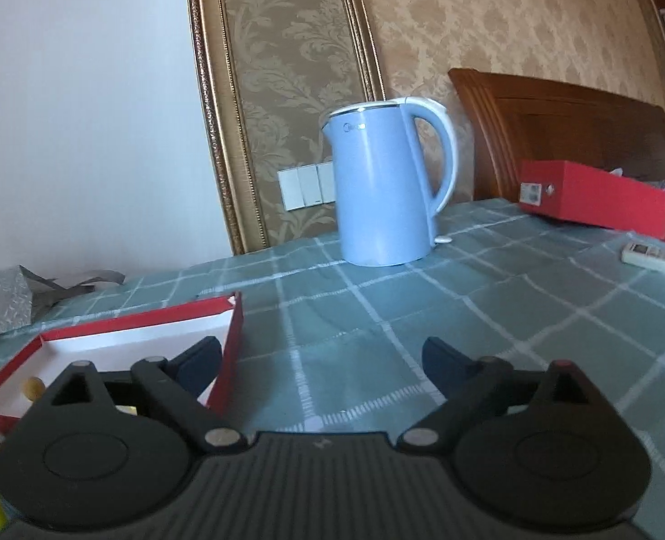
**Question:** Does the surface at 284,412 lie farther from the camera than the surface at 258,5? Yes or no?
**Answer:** no

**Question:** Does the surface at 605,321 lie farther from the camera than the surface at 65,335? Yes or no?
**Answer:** no

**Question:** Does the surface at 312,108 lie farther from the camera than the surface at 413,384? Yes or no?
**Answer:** yes

